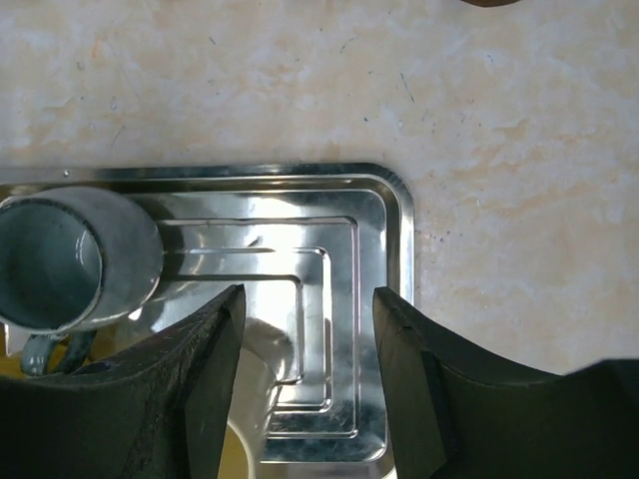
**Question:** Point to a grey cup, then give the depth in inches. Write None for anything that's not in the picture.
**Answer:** (70, 259), 11.1 inches

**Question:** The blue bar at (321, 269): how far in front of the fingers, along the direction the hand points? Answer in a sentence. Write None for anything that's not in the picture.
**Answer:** None

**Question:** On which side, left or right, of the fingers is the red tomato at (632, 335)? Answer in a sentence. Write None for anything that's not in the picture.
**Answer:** None

